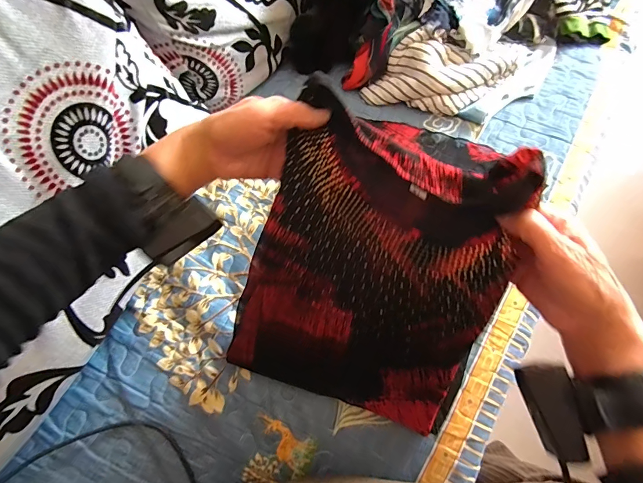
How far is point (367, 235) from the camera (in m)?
0.340
